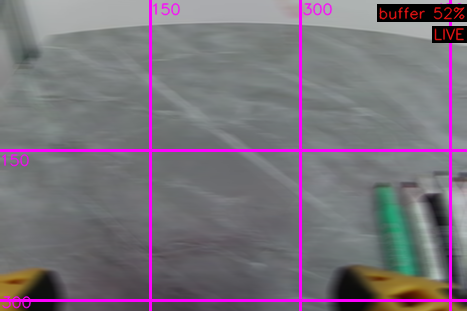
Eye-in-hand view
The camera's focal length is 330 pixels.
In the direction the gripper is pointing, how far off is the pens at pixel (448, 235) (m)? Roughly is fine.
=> 0.06
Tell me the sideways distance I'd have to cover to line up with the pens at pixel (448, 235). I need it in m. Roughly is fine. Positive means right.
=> +0.18
